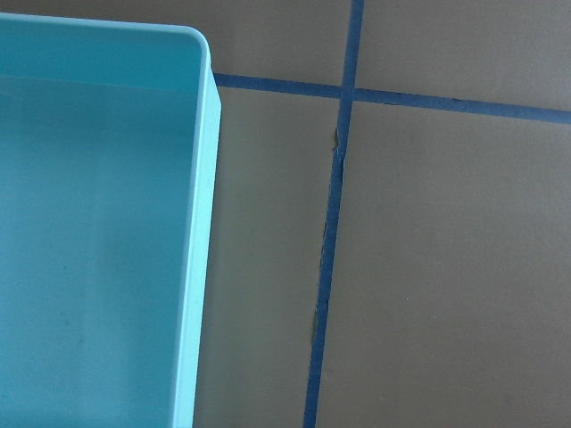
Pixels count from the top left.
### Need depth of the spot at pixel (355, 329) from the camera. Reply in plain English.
It's 33.9 centimetres away.

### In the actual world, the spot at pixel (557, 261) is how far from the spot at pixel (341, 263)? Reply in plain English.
About 17.7 centimetres, straight-line.

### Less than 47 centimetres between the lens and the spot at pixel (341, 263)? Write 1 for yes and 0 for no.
1

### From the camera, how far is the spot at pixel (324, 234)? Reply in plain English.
That's 33.9 centimetres.

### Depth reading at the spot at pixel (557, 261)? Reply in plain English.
Roughly 33.8 centimetres from the viewpoint.

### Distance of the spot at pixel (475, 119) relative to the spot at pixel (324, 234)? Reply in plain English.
Straight line: 15.5 centimetres.

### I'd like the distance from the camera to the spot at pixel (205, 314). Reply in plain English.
33.9 centimetres.

